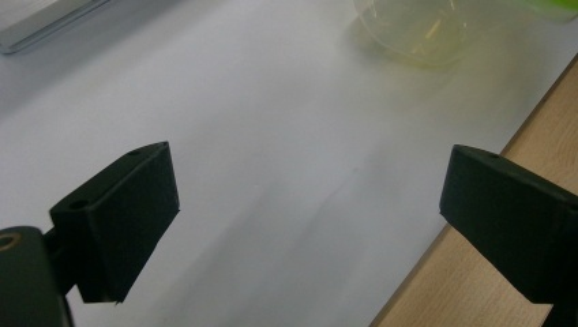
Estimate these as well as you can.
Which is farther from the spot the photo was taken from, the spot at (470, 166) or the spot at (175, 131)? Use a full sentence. Of the spot at (470, 166) and the spot at (175, 131), the one with the larger depth is the spot at (175, 131).
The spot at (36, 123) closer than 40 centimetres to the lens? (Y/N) Y
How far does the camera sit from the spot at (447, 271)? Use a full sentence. The estimated depth of the spot at (447, 271) from the camera is 13.6 centimetres.
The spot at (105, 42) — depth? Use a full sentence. The spot at (105, 42) sits 18.7 centimetres from the camera.
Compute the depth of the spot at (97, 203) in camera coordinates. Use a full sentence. The distance from the camera to the spot at (97, 203) comes out to 6.3 centimetres.
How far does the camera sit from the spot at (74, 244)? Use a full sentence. Seen from the camera, the spot at (74, 244) lies at a depth of 6.2 centimetres.
